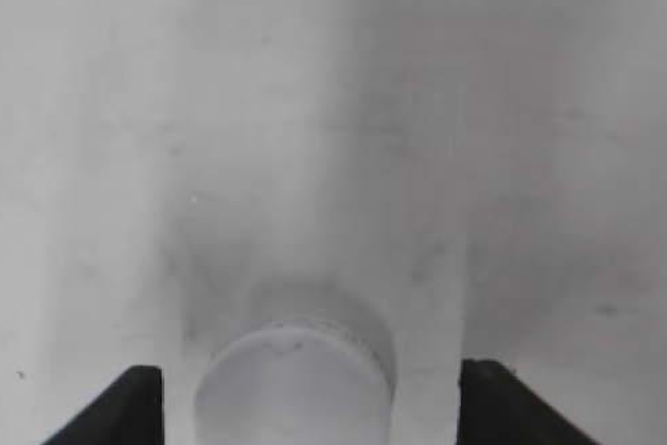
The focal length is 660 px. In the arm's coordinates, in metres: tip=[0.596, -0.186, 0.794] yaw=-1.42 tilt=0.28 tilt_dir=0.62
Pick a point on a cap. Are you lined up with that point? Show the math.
Cap: at (294, 411)
Going straight down, the gripper lands at: (320, 385)
Error right in the image ≈ -0.006 m
Error up in the image ≈ -0.005 m
Image right, in the arm's axes = (cos(yaw), sin(yaw)) = (cos(-1.42), sin(-1.42)) = (0.150, -0.989)
Image up, in the arm's axes = (-sin(yaw), cos(yaw)) = (0.989, 0.150)
Move = error right * image right + error up * image up = -0.006 * (0.150, -0.989) + (-0.005) * (0.989, 0.150) = (-0.006, 0.005) m
Goal = tip + move = (0.596, -0.186) + (-0.006, 0.005) = (0.590, -0.181) m
Distance to move = sqrt((-0.006)^2 + 0.005^2) = 0.008 m
Lined up (within 0.02 m)? 0.008 < 0.02, so yes
